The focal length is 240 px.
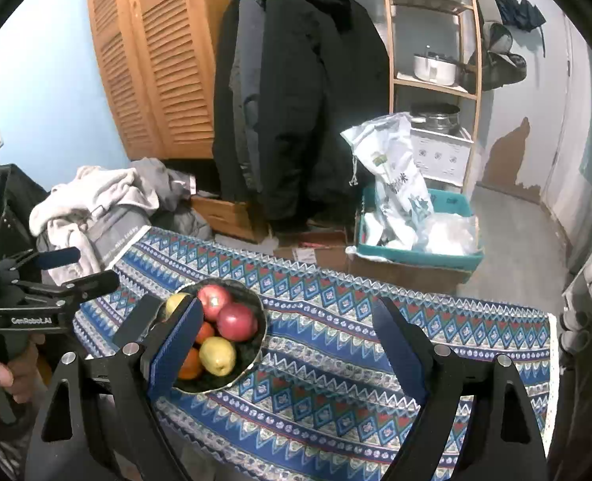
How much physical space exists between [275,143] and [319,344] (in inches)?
18.13

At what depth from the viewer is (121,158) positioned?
1.033 m

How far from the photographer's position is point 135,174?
66.8 centimetres

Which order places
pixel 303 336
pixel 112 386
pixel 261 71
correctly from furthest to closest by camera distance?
pixel 261 71
pixel 303 336
pixel 112 386

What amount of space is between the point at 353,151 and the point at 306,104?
0.165 metres

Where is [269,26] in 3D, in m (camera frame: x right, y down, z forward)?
(-0.061, -0.530, 0.429)

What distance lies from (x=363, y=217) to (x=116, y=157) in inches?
49.69

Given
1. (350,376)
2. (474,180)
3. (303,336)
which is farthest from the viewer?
(474,180)

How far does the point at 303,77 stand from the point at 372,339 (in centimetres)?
58.9

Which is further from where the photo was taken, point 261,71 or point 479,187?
point 479,187

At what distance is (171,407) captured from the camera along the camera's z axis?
30.5 cm

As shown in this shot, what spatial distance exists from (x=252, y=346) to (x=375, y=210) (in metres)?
0.511

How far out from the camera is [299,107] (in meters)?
0.531

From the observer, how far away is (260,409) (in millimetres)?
301

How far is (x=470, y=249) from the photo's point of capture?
0.509 m

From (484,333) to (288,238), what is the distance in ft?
2.507

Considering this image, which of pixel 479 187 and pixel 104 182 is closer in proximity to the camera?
pixel 104 182

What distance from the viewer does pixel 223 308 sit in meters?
0.400

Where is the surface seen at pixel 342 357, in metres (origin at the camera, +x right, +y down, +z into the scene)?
(0.080, 0.198, 0.374)

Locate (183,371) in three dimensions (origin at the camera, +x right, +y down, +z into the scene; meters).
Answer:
(-0.186, 0.221, 0.334)

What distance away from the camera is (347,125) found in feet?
1.873

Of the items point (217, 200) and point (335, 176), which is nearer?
point (335, 176)

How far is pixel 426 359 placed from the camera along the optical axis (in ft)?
0.226
